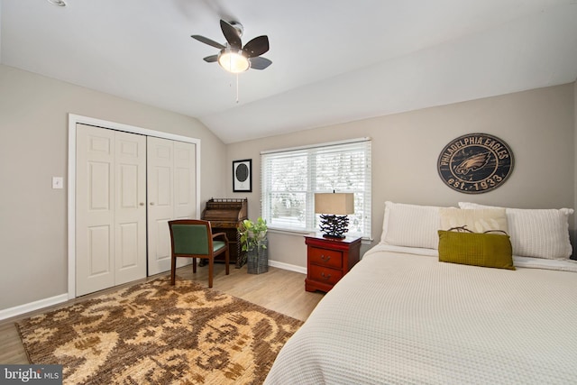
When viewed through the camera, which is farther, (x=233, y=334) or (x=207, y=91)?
(x=207, y=91)

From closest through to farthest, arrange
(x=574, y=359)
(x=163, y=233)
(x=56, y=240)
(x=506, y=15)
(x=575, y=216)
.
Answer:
(x=574, y=359)
(x=506, y=15)
(x=575, y=216)
(x=56, y=240)
(x=163, y=233)

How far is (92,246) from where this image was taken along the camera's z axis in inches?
111

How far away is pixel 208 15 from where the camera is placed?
1684 millimetres

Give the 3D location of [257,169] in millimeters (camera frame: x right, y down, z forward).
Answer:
(-548, -413, 4035)

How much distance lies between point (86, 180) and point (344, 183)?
10.6ft

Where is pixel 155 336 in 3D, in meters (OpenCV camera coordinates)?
(-1.13, 1.22, 1.94)

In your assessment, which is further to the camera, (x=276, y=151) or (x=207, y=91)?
(x=276, y=151)

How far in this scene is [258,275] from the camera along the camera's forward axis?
3389 millimetres

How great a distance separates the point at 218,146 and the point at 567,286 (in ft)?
14.6

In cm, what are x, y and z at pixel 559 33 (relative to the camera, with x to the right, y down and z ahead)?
(205, -120, 173)

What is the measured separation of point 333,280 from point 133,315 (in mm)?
2112

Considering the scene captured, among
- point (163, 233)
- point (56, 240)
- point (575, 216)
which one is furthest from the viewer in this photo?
point (163, 233)

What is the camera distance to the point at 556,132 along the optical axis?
6.77 ft

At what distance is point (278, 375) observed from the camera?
919 millimetres

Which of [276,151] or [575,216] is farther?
[276,151]

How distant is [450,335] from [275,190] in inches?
125

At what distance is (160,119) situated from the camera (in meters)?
3.49

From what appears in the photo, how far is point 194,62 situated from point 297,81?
1114mm

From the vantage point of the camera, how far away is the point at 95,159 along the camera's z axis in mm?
2844

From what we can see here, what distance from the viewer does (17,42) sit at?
1.96 m

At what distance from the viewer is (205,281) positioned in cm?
313

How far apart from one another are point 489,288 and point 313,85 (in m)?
2.48
